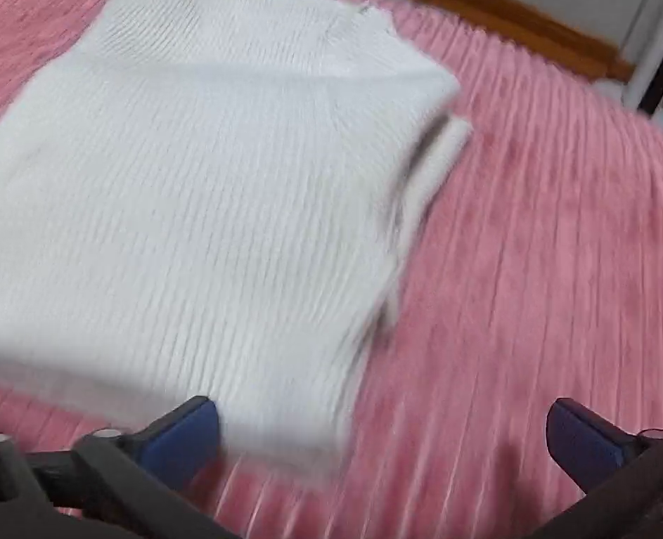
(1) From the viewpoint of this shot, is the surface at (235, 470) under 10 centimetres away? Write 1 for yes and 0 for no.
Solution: 0
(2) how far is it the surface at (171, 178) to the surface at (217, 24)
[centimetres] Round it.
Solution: 14 centimetres
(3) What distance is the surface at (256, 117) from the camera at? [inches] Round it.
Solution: 8 inches
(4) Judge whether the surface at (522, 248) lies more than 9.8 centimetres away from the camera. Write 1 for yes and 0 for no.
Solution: 1
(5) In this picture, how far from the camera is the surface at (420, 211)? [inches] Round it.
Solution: 9 inches
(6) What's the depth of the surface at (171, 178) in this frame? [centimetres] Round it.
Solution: 19 centimetres
